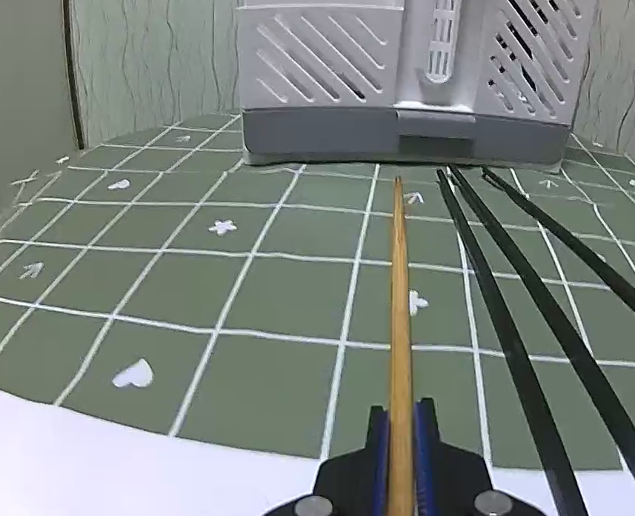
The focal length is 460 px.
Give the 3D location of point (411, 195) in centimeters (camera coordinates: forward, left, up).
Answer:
(26.3, -5.5, 3.8)

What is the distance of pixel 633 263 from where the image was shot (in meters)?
0.201

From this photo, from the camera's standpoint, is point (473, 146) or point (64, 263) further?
point (473, 146)

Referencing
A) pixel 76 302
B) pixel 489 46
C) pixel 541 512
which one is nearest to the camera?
pixel 541 512

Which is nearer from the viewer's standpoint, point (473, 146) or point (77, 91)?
point (473, 146)

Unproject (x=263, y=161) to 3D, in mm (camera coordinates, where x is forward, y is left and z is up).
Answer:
(307, 38, 66)

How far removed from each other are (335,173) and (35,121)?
0.694 metres

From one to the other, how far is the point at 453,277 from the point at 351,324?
0.176 feet

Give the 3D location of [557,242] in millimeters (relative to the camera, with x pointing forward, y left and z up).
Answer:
(218, -126, 11)

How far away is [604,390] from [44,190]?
36.3 centimetres

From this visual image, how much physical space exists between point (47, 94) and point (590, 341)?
2.946 ft

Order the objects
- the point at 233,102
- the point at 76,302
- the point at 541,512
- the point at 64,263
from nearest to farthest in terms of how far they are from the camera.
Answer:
the point at 541,512 → the point at 76,302 → the point at 64,263 → the point at 233,102

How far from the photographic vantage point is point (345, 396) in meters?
0.141

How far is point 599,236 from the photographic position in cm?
22.5

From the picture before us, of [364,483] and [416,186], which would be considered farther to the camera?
[416,186]

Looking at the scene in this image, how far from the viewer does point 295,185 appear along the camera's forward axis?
275 millimetres

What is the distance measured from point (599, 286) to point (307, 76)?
212 mm

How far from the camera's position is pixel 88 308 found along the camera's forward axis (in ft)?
0.599

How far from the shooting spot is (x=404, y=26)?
10.34 inches

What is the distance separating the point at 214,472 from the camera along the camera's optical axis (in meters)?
0.118

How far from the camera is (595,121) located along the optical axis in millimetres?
611

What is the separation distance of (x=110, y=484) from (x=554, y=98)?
333 millimetres

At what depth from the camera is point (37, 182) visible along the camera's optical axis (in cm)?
31.4
